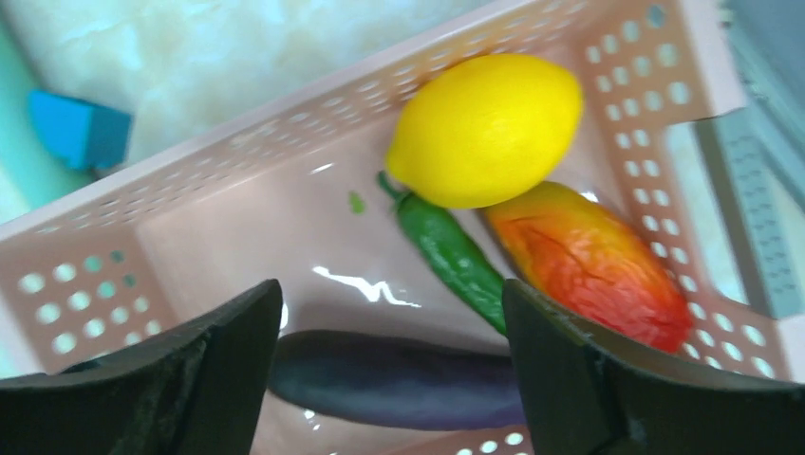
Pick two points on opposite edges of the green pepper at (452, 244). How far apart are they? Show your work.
True size ≈ 2.4 cm
Edge pixels: (429, 264), (466, 233)
Size in pixels = √((466 - 429)² + (264 - 233)²) = 48 px
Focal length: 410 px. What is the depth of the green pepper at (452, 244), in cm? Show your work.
Depth = focal length × true size / size in pixels = 410 × 2.4 / 48 = 20.5 cm
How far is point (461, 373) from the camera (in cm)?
20.9
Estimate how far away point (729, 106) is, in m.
0.141
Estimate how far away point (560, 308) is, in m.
0.114
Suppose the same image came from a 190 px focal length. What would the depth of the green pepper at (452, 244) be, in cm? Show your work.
Depth = focal length × true size / size in pixels = 190 × 2.4 / 48 = 9.5 cm
